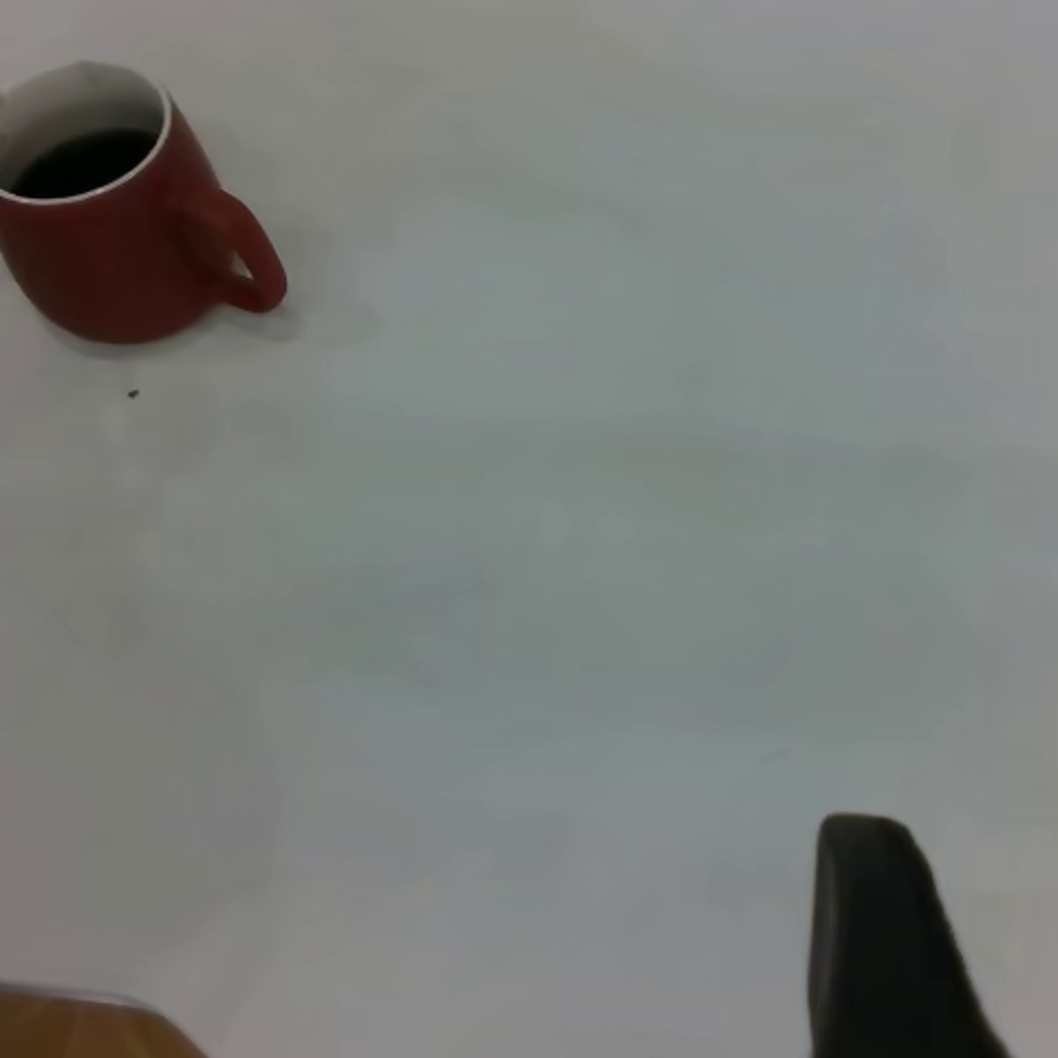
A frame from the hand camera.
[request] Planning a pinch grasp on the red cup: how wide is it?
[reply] about 81 mm
